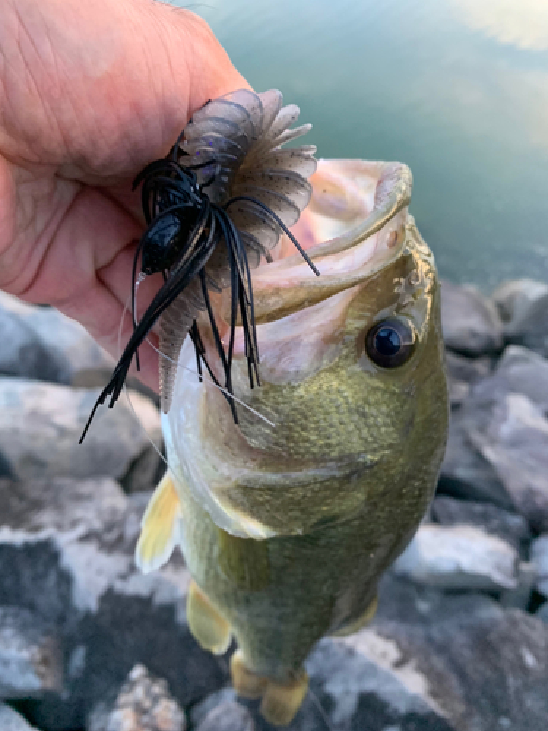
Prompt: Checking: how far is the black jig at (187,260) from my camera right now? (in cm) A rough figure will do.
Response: 18 centimetres

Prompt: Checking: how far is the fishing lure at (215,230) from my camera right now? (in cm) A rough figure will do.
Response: 19 centimetres

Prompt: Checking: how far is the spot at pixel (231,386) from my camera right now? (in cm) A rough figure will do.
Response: 21 centimetres

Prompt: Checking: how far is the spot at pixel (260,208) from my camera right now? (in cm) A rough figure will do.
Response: 20 centimetres

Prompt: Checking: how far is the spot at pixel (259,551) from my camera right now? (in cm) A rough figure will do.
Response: 27 centimetres

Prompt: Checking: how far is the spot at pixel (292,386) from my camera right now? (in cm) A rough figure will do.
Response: 22 centimetres

